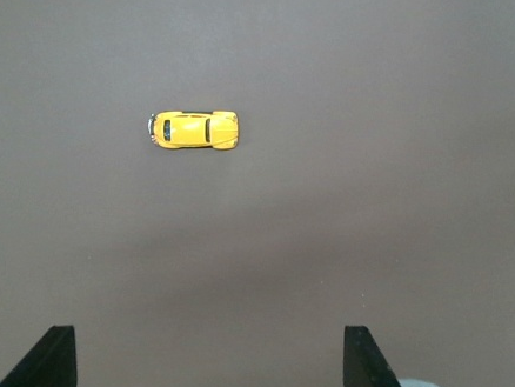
Q1. Would moving the gripper 0.84m in its pointing direction leave it still before the car near 193,129?
A1. no

Q2. Relative to the gripper, how far over to the left or right is the car near 193,129 in m?
A2. Probably 0.048m left.

